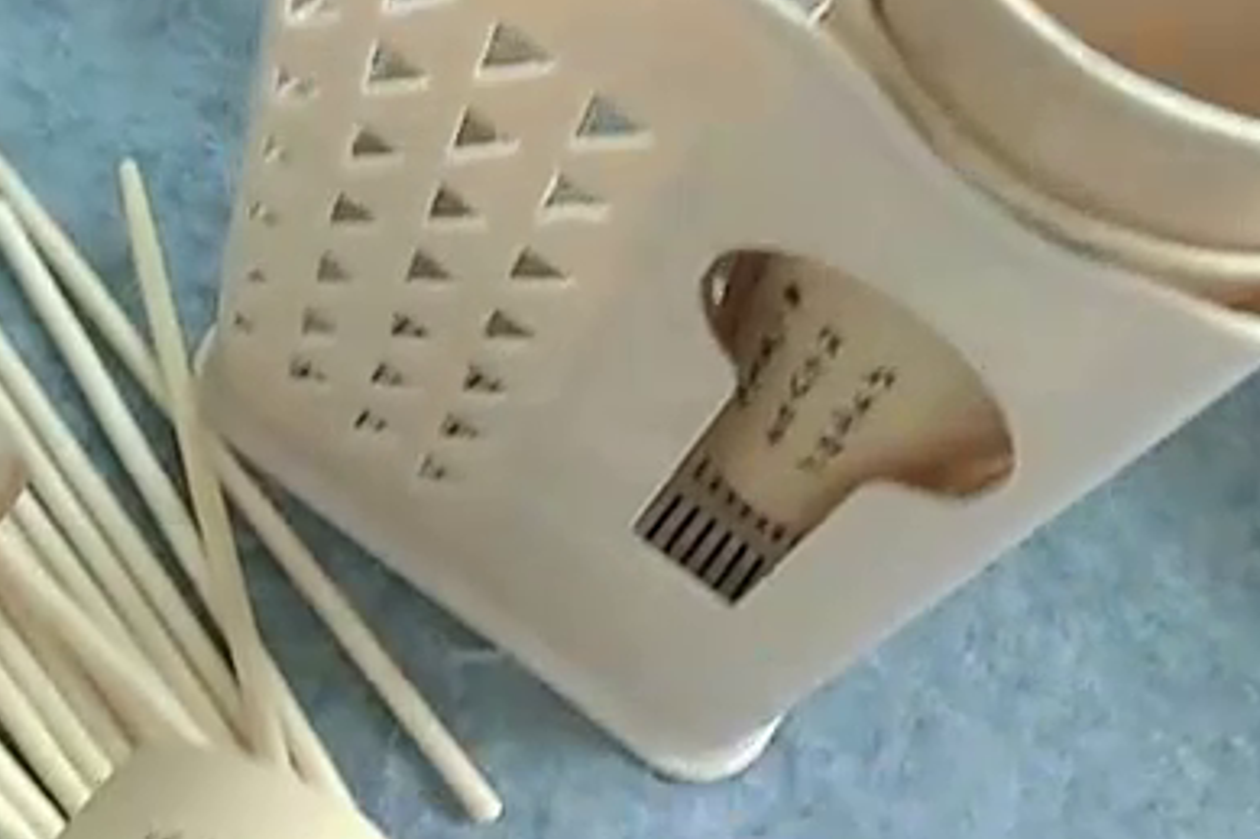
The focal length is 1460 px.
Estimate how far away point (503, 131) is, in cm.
20.1
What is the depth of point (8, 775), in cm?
25.5
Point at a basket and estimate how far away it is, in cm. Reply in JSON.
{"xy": [529, 370], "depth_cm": 23.5}
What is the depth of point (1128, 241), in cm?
16.3
